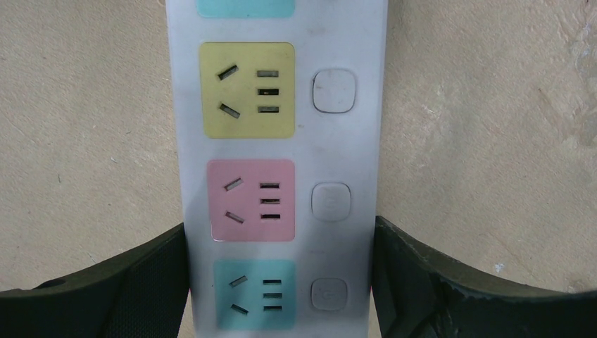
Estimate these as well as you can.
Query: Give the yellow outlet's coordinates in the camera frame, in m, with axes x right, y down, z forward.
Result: (-0.020, -0.037, 0.108)
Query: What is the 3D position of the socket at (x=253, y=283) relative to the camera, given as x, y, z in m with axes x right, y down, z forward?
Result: (-0.020, 0.046, 0.124)
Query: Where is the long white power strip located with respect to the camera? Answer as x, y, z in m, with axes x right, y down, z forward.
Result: (-0.009, -0.040, 0.107)
